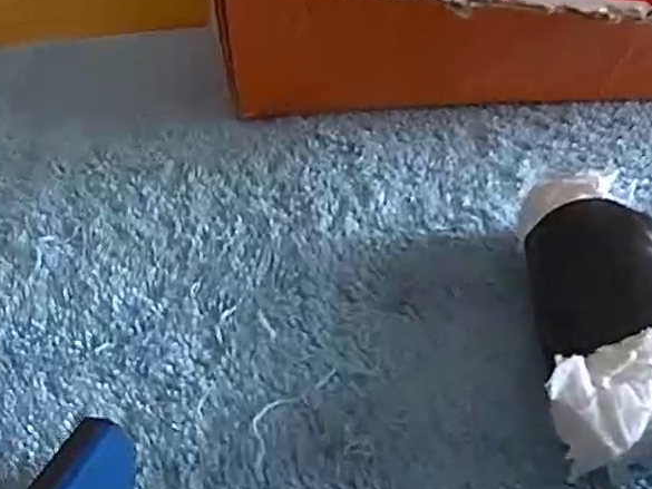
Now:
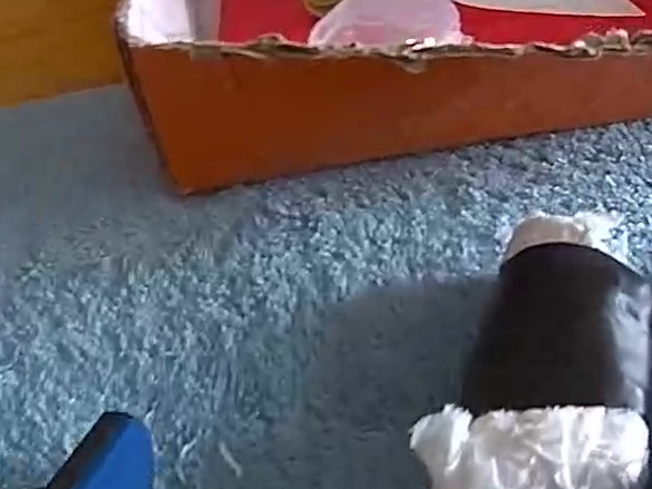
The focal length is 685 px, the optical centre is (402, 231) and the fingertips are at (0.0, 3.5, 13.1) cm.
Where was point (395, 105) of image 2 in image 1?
[441, 53]
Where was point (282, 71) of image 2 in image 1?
[351, 7]
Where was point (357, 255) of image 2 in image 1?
[395, 177]
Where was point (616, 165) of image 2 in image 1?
[628, 133]
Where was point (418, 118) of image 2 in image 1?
[459, 70]
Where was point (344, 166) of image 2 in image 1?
[391, 109]
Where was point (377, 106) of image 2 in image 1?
[426, 53]
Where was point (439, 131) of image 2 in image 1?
[476, 86]
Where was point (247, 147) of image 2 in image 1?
[310, 80]
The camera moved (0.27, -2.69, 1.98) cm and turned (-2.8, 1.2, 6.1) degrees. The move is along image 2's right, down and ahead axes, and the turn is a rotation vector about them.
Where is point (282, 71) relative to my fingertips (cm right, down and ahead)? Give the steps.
Match in image 1: (351, 7)
Lens distortion: small
With the camera's turn undone = (351, 7) rotated by (2.8, -1.2, -6.1) degrees = (310, -24)
Shift in y = -24 - 71 = -95 px
Pixels from centre = -24 - 231 = -255 px
Depth = (focal length · move down - pixels from centre · move ahead) / shift = (685 · (-2.69) - (-255) · 1.98) / (-95) = (-1842.65 - (-504.9)) / (-95) = -1337.75 / (-95) = 14.1 cm
Right of the camera = (x - centre x) · depth / focal length = (282 - 402) · 14.1 / 685 = -2.5 cm
Down from the camera = (y - centre y) · depth / focal length = (71 - 231) · 14.1 / 685 = -3.3 cm
Offset = (right, down, depth) - fingertips = (-2.5, -3.3, 14.1) - (0.0, 3.5, 13.1) = (-2.5, -6.8, 1.0) cm
Between the fingers? no
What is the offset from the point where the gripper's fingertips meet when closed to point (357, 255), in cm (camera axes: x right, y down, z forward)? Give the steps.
Match in image 1: (395, 177)
Lens distortion: small
With the camera's turn undone = (395, 177) rotated by (2.8, -1.2, -6.1) degrees = (373, 145)
Shift in y = 145 - 255 = -110 px
Pixels from centre = 145 - 231 = -86 px
Depth = (focal length · move down - pixels from centre · move ahead) / shift = (685 · (-2.69) - (-86) · 1.98) / (-110) = (-1842.65 - (-170.28)) / (-110) = -1672.37 / (-110) = 15.2 cm
Right of the camera = (x - centre x) · depth / focal length = (357 - 402) · 15.2 / 685 = -1.0 cm
Down from the camera = (y - centre y) · depth / focal length = (255 - 231) · 15.2 / 685 = 0.5 cm
Offset = (right, down, depth) - fingertips = (-1.0, 0.5, 15.2) - (0.0, 3.5, 13.1) = (-1.0, -3.0, 2.1) cm
Between the fingers? no
